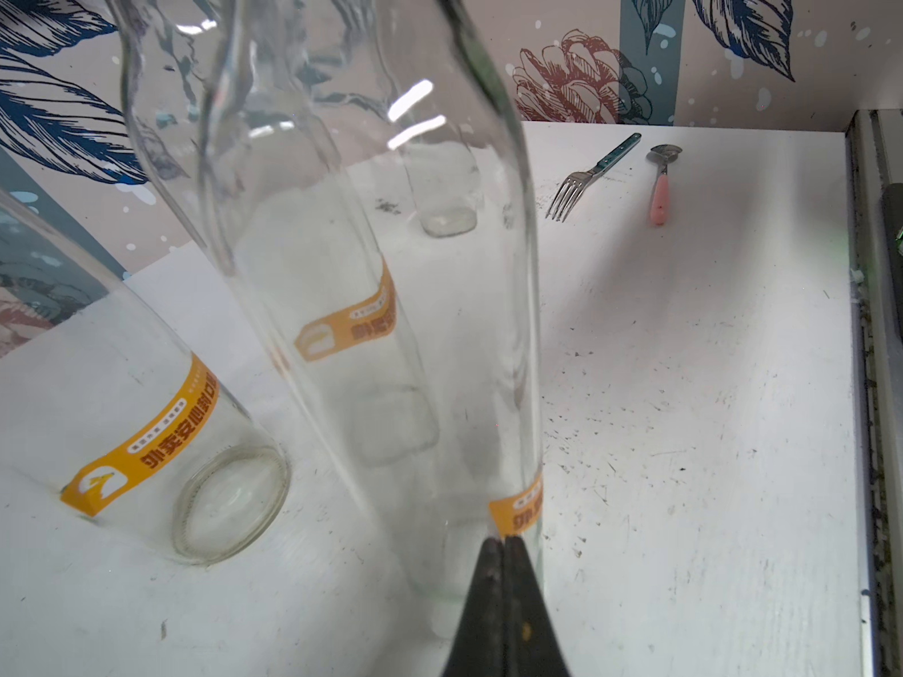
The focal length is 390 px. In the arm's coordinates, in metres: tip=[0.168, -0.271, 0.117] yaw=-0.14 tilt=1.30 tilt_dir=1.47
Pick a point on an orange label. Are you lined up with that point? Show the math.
Orange label: at (135, 460)
Spot straight below the gripper: (539, 655)
Offset right in the picture ≈ -0.155 m
Offset up in the picture ≈ 0.049 m
Picture right, in the arm's axes = (cos(yaw), sin(yaw)) = (cos(-0.14), sin(-0.14)) = (0.990, -0.140)
Picture up, in the arm's axes = (-sin(yaw), cos(yaw)) = (0.140, 0.990)
Move = offset right × picture right + offset up × picture up = -0.155 × (0.990, -0.140) + 0.049 × (0.140, 0.990) = (-0.147, 0.070) m
New position = tip + move = (0.168, -0.271) + (-0.147, 0.070) = (0.021, -0.201) m
Distance to move = √((-0.147)² + 0.070²) = 0.163 m
Lined up (within 0.02 m)? 0.163 ≥ 0.02, so no
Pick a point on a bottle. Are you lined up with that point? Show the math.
Bottle: at (93, 410)
Spot straight below the gripper: (539, 655)
Offset right in the picture ≈ -0.154 m
Offset up in the picture ≈ 0.053 m
Picture right, in the arm's axes = (cos(yaw), sin(yaw)) = (cos(-0.14), sin(-0.14)) = (0.990, -0.140)
Picture up, in the arm's axes = (-sin(yaw), cos(yaw)) = (0.140, 0.990)
Move = offset right × picture right + offset up × picture up = -0.154 × (0.990, -0.140) + 0.053 × (0.140, 0.990) = (-0.145, 0.074) m
New position = tip + move = (0.168, -0.271) + (-0.145, 0.074) = (0.023, -0.197) m
Distance to move = √((-0.145)² + 0.074²) = 0.163 m
Lined up (within 0.02 m)? 0.163 ≥ 0.02, so no
